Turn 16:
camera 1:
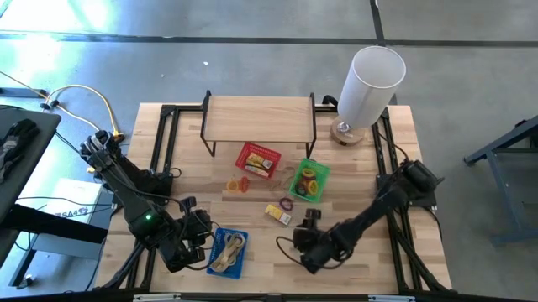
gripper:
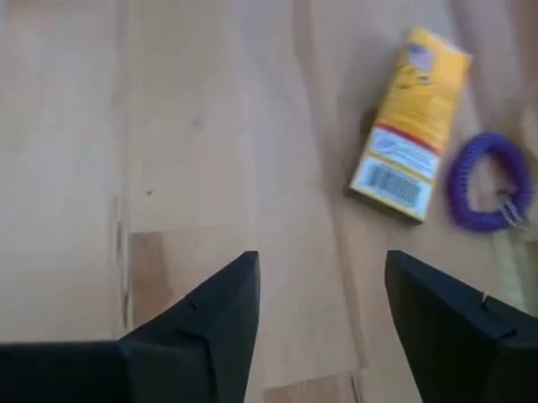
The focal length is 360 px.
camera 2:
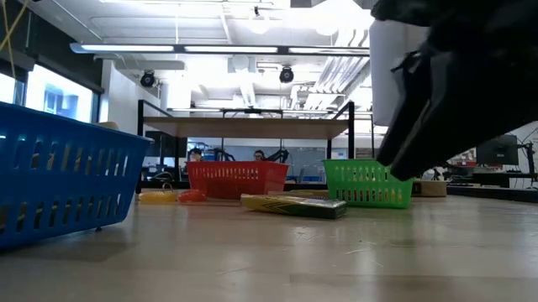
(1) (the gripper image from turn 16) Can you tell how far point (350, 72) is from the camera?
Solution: roughly 7.0 inches
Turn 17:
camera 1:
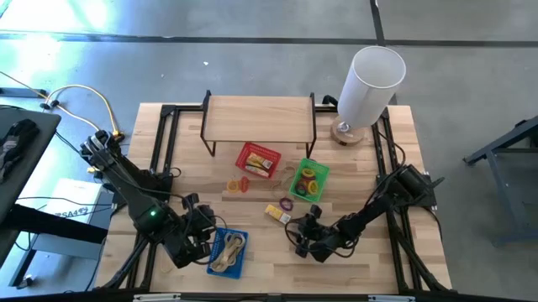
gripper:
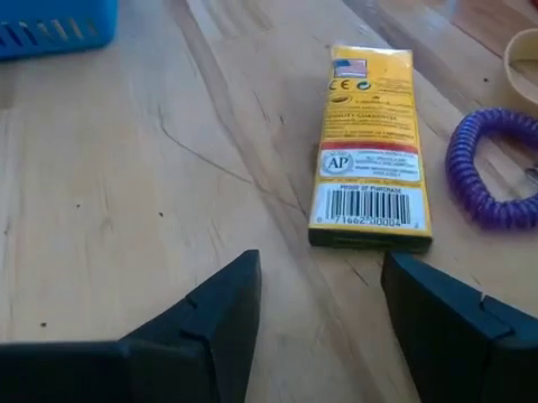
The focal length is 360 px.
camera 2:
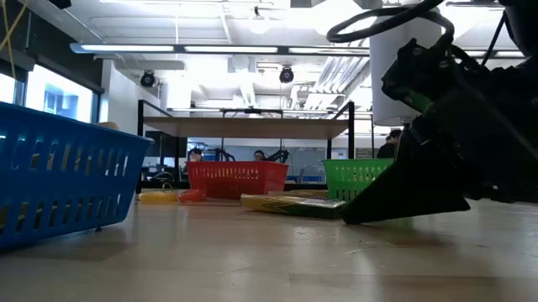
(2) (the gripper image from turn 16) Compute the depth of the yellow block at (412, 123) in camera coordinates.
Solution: roughly 6.4 inches
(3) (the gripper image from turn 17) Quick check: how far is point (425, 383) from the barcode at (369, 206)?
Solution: roughly 1.8 inches
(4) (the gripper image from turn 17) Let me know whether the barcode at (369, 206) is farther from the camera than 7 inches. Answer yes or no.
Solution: no
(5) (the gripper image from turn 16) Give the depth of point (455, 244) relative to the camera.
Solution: roughly 6.6 inches
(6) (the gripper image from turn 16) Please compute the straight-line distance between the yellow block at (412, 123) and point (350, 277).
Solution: roughly 3.0 inches
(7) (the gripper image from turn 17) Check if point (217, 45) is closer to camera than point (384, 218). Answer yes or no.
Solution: no
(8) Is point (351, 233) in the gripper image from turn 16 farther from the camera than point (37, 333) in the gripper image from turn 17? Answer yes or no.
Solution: yes
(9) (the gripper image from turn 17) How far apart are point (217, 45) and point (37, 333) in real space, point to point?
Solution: roughly 5.1 inches
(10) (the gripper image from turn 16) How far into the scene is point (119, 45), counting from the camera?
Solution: roughly 6.2 inches
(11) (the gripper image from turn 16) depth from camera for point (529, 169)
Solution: roughly 7.3 inches
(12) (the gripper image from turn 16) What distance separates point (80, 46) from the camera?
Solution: roughly 6.0 inches
